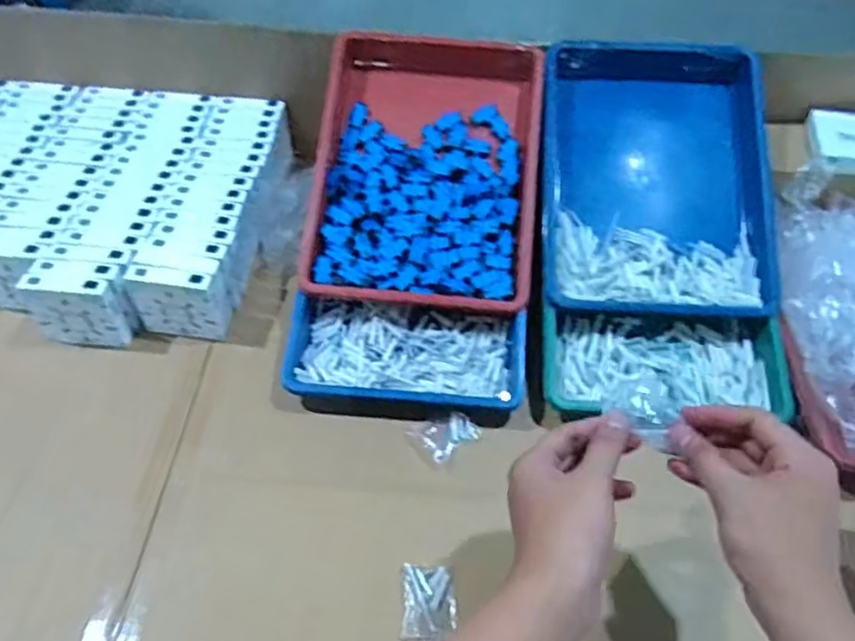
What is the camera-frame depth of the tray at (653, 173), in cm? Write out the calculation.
Edges: (660, 45), (660, 314)
Real size parallel to the image plane: about 29.4 cm
Apparent size = 314 - 45 = 269 px
Focal length: about 670 px
Depth = focal length * real size / apparent size = 670 * 29.4 / 269 = 73.2 cm
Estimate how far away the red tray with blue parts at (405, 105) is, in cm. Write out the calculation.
Edges: (421, 37), (421, 305)
Real size parallel to the image plane: about 29.6 cm
Apparent size = 305 - 37 = 268 px
Depth = focal length * real size / apparent size = 670 * 29.6 / 268 = 74.0 cm
